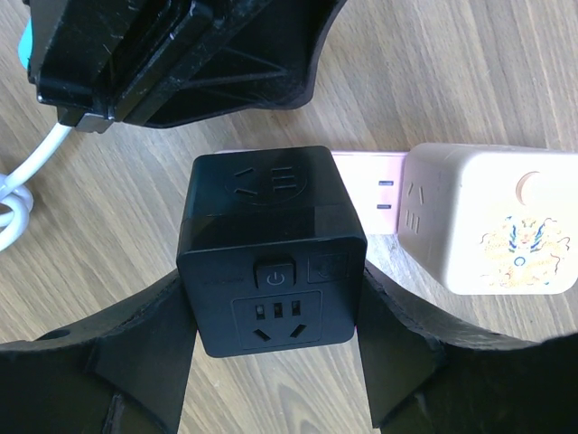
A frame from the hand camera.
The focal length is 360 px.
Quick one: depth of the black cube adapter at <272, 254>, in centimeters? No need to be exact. 11
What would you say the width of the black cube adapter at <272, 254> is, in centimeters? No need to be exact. 6
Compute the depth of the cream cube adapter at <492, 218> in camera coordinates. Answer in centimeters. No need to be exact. 13
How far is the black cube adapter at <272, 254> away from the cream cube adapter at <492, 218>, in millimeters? 84
